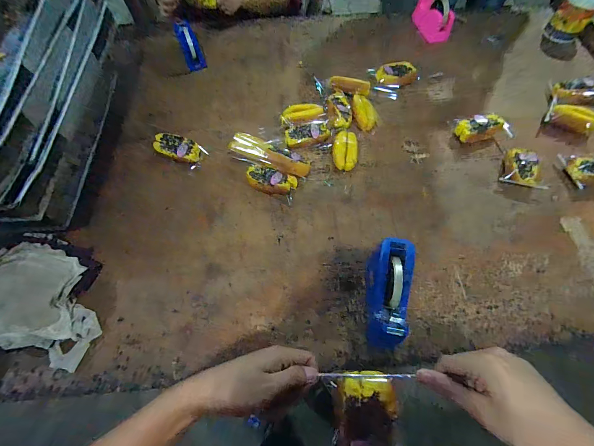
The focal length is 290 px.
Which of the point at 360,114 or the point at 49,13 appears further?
the point at 360,114

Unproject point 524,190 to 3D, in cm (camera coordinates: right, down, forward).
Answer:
(57.8, -8.4, 73.6)

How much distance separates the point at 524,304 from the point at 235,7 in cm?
121.8

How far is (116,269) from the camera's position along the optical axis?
67.3cm

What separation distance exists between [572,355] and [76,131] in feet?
3.820

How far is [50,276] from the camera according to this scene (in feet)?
1.979

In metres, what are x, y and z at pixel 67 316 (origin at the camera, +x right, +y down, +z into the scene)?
(-0.476, 0.193, 0.601)

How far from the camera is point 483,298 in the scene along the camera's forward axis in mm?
624

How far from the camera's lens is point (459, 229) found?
69.6 centimetres

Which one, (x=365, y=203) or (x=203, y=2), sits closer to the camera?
(x=365, y=203)

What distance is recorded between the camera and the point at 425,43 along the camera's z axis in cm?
99.3

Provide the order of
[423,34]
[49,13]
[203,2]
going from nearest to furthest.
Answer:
[49,13]
[203,2]
[423,34]

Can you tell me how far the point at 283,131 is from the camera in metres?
0.798

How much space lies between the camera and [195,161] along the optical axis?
79.1 centimetres

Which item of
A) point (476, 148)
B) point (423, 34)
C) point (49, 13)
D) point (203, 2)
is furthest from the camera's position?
point (423, 34)

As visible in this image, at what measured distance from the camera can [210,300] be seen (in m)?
0.639

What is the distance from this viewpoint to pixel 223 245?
0.692m

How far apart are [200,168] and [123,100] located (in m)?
0.351

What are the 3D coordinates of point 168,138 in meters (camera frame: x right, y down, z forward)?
(-0.347, -0.227, 0.781)

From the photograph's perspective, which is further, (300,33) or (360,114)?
(300,33)

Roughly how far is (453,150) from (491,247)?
0.282 m

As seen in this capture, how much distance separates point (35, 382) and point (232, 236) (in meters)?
0.472

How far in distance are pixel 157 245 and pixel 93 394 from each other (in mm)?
316
